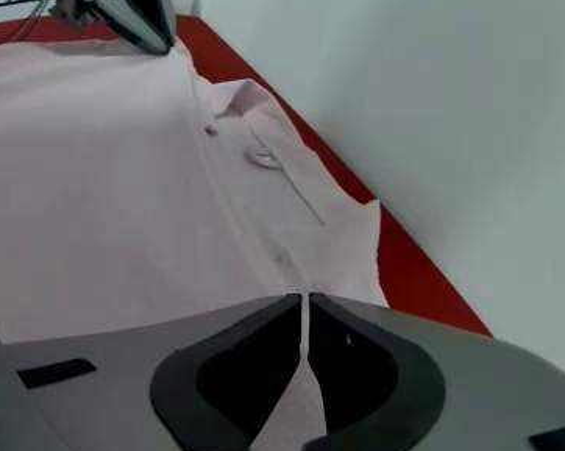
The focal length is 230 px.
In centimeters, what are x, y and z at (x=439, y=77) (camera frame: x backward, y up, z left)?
(-14.5, 12.0, -13.1)

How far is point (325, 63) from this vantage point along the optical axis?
238mm

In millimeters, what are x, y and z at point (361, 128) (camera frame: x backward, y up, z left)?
(-228, 103, -85)

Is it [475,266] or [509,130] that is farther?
[475,266]

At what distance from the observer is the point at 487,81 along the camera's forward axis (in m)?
0.117

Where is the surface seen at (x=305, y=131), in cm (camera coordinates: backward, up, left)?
(-27.6, 11.6, -2.8)

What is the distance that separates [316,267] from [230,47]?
480 mm

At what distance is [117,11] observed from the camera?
0.162 meters

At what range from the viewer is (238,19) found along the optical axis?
0.370 metres

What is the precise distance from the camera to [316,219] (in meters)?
0.189

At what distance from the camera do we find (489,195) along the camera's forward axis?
14.6 centimetres

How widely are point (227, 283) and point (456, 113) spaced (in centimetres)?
21.1

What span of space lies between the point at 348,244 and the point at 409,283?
7.0cm

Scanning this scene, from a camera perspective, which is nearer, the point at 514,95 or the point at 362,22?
the point at 514,95

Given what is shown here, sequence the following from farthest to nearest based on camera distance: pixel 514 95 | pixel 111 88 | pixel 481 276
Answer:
1. pixel 111 88
2. pixel 481 276
3. pixel 514 95

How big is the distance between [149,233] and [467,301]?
265mm

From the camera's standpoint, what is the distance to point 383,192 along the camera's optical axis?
0.229 meters

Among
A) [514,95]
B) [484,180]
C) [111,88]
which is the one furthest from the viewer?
[111,88]

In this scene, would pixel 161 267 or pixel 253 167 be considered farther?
pixel 253 167

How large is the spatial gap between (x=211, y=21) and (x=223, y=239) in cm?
65.2

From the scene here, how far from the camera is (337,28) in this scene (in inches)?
8.10

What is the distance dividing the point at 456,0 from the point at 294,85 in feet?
0.743

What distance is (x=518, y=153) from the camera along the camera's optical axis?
0.117 m
